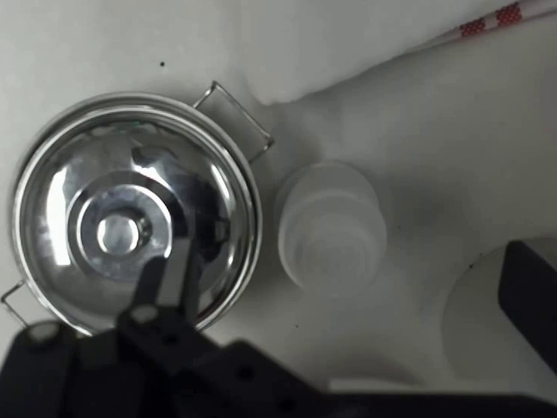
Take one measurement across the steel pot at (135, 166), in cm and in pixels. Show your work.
Real span ≈ 9.8 cm
Opposite edges: (12, 194), (261, 219)
Span in the image = √((261 − 12)² + (219 − 194)²) = 250 px
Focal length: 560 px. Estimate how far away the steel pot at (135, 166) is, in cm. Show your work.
Distance from the camera = focal length × real span ÷ span in the image = 560 × 9.8 ÷ 250 = 22.0 cm
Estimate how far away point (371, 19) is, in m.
0.20
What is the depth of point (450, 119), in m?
0.23
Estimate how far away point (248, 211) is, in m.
0.21
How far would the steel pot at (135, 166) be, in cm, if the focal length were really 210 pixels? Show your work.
Distance from the camera = focal length × real span ÷ span in the image = 210 × 9.8 ÷ 250 = 8.2 cm
